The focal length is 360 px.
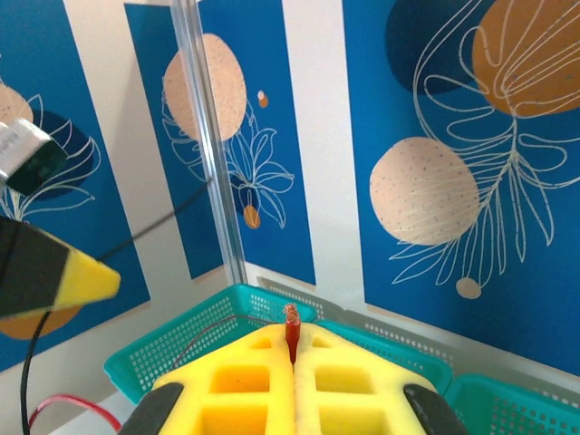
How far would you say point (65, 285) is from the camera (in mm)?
218

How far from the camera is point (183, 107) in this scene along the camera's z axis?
81.3 cm

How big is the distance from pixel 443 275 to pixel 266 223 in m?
0.41

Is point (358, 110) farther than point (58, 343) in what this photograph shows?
No

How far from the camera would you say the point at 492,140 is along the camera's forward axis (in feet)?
1.46

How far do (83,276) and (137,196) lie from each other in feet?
1.90

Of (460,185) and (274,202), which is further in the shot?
(274,202)

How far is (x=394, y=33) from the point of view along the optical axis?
0.49m

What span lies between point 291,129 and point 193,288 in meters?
0.47

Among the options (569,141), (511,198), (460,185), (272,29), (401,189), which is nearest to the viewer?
(569,141)

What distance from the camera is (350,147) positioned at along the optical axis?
0.60 m

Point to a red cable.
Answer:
(291, 328)

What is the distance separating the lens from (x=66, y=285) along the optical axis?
218mm

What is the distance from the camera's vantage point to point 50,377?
689 millimetres

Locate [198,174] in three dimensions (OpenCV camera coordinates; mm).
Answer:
(-218, -104, 861)

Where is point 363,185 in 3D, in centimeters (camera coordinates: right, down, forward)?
(12.9, -5.5, 60.6)

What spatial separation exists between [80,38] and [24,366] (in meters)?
0.61

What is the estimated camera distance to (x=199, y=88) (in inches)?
31.74
